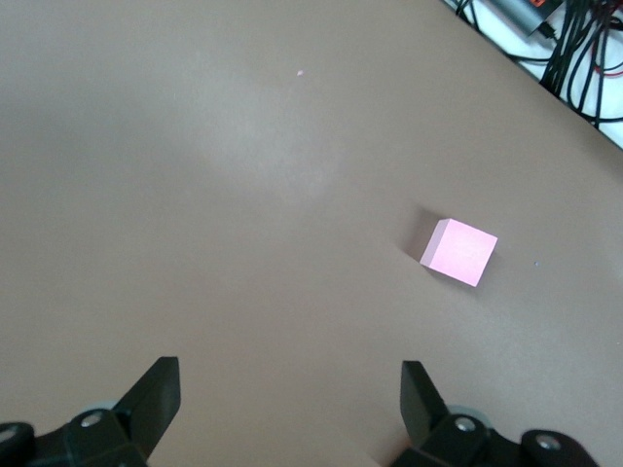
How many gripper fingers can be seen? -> Two
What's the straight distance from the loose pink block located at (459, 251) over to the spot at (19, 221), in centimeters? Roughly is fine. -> 62cm.
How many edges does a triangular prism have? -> Nine
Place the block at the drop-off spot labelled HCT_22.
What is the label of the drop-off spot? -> HCT_22
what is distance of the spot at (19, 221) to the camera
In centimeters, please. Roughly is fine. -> 55cm.
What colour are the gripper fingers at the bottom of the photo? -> Black
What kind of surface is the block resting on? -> A plain, smooth beige-grey surface
